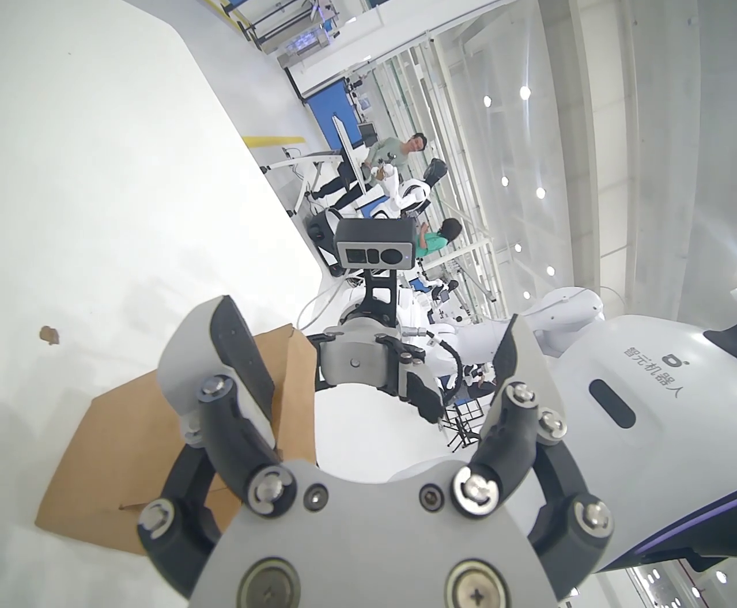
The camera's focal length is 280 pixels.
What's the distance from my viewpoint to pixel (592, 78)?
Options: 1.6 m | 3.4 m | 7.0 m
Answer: 3.4 m
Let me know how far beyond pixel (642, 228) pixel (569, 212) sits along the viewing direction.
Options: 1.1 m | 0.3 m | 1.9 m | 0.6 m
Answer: 1.1 m
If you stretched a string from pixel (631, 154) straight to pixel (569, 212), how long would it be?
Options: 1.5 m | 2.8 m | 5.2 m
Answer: 1.5 m
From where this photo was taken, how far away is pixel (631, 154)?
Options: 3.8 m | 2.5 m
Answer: 3.8 m
